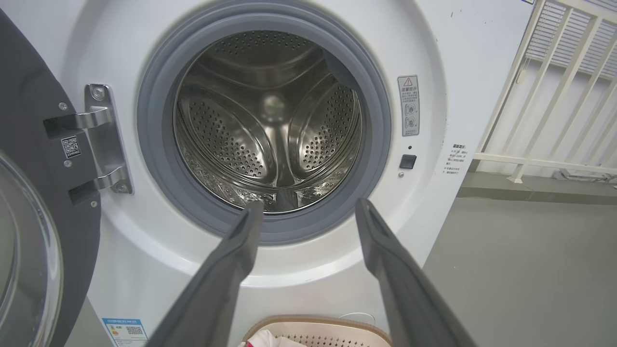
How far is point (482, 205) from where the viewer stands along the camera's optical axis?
4.321 ft

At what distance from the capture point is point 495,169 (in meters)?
1.364

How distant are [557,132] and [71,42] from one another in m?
1.954

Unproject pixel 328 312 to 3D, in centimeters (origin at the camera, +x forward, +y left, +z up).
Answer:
(44.3, -3.6, -24.2)

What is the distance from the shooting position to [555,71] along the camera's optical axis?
1.117 m

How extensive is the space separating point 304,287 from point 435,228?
238 mm

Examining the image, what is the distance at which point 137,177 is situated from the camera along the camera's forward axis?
30.1 cm

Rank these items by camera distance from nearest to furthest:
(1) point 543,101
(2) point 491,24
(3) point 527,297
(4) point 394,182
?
(2) point 491,24, (4) point 394,182, (3) point 527,297, (1) point 543,101

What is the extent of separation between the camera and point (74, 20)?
210 millimetres

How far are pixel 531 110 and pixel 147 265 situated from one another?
175.5cm

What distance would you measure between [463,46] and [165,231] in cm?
45.8

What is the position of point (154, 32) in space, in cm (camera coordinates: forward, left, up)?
(23.2, 15.9, 15.8)

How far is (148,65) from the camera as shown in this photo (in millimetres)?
248

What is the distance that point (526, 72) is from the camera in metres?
1.117

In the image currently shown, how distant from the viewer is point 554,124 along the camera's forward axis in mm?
1236

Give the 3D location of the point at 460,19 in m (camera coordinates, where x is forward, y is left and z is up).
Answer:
(0.233, -0.156, 0.173)

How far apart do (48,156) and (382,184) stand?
1.240 ft

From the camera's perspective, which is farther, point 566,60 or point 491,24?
point 566,60

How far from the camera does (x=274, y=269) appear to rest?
406 mm

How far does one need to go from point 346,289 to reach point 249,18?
417mm

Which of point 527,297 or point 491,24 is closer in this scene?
point 491,24

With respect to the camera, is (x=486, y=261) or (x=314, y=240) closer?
(x=314, y=240)

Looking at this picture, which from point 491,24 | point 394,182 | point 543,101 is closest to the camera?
point 491,24
